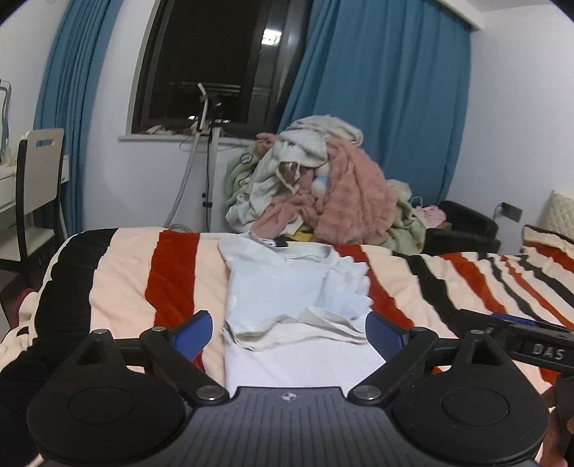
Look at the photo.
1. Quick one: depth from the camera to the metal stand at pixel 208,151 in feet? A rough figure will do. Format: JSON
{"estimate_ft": 4}
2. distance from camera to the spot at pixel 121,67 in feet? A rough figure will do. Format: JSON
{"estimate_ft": 4}
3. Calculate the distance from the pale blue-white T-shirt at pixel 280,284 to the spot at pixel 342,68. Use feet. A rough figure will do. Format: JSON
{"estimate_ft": 5}
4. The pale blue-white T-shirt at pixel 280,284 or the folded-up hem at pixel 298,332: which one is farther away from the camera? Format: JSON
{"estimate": "pale blue-white T-shirt"}
